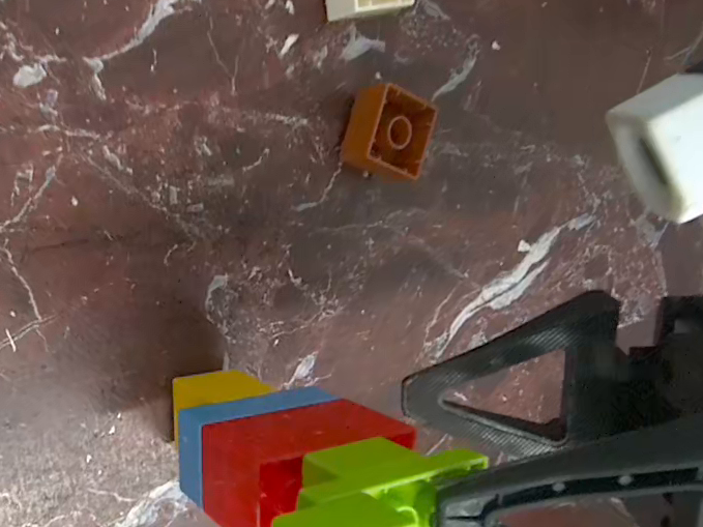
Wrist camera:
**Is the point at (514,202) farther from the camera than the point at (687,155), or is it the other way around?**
The point at (514,202)

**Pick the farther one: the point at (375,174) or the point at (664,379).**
The point at (375,174)

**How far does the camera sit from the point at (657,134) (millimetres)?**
213 mm

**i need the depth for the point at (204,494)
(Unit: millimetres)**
242 mm

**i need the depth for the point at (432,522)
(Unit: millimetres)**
218 mm

